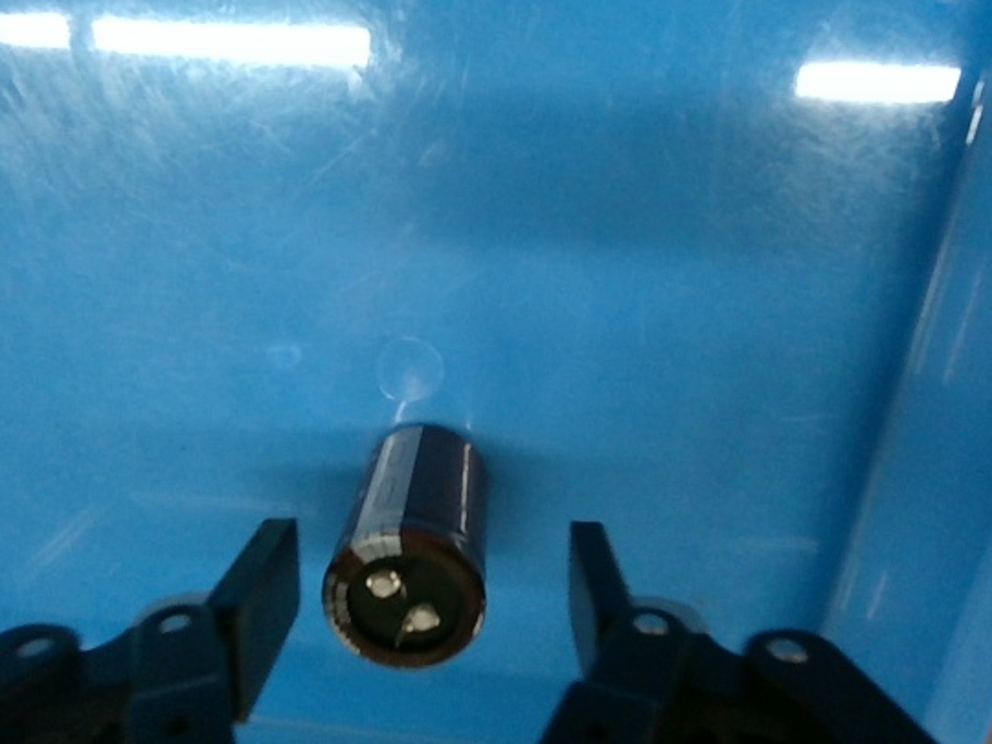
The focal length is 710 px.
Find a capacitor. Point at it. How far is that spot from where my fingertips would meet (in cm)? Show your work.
Where the fingertips would meet: pixel (431, 580), depth ≈ 16.4 cm
Capacitor: pixel (406, 574), depth ≈ 12.8 cm
Ahead = object depth - fingertip depth = 12.8 - 16.4 = -3.6 cm
Right of the fingertips ≈ -0.2 cm
Down from the fingertips ≈ -1.5 cm
Total distance = √(ahead² + right² + down²) = √((-3.6)² + (-0.2)² + (-1.5)²) = 3.9 cm
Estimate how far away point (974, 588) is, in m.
0.151
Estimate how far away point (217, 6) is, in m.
0.144
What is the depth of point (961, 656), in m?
0.154
